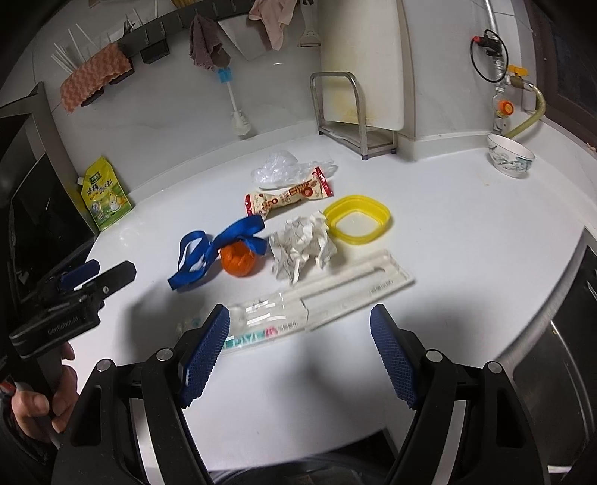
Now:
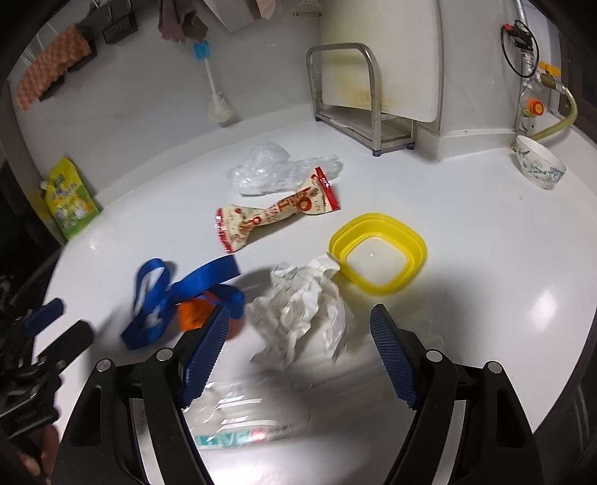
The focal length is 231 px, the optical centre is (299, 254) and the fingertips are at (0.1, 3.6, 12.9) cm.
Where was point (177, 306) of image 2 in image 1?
[218, 251]
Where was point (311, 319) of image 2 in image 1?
[309, 247]
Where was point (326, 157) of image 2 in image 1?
[325, 161]
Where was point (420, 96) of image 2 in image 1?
[391, 111]
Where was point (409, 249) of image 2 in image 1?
[380, 217]
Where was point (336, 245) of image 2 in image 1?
[328, 216]
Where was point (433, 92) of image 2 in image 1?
[400, 107]
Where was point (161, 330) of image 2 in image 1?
[204, 270]
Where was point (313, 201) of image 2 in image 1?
[313, 190]
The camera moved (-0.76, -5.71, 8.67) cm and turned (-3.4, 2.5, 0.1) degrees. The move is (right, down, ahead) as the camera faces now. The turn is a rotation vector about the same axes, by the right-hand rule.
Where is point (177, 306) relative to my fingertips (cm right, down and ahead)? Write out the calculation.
In image 1: (218, 251)
Lens distortion: too large to triangulate
Depth by eye ≈ 15.3 cm
Right of the camera ≈ -9.2 cm
Down from the camera ≈ 3.9 cm
Offset = (right, down, depth) - fingertips = (-9.2, 3.9, 15.3) - (0.1, 3.6, 12.9) = (-9.3, 0.3, 2.4) cm
Between the fingers? no
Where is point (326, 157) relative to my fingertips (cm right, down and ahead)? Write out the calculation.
In image 1: (325, 161)
Lens distortion: too large to triangulate
Depth by eye ≈ 28.9 cm
Right of the camera ≈ 3.6 cm
Down from the camera ≈ -13.1 cm
Offset = (right, down, depth) - fingertips = (3.6, -13.1, 28.9) - (0.1, 3.6, 12.9) = (3.5, -16.7, 16.0) cm
Between the fingers? no
